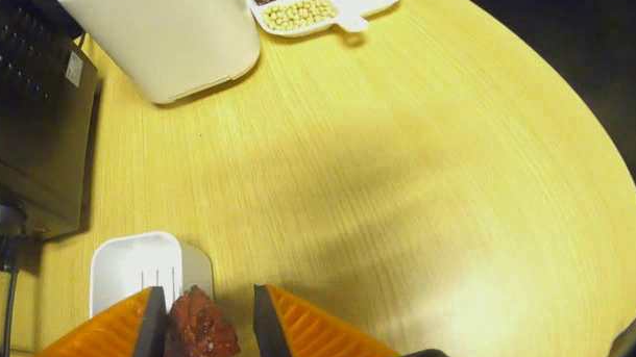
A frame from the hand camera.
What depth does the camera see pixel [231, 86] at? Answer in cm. The camera is 29.5 cm from pixel [231, 86].
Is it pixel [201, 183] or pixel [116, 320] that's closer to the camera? Closer: pixel [116, 320]
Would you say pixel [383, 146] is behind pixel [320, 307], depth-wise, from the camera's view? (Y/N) Y
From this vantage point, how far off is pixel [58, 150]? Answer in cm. The camera is 23.0 cm from pixel [58, 150].
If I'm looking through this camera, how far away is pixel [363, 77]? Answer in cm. 26.9 cm.
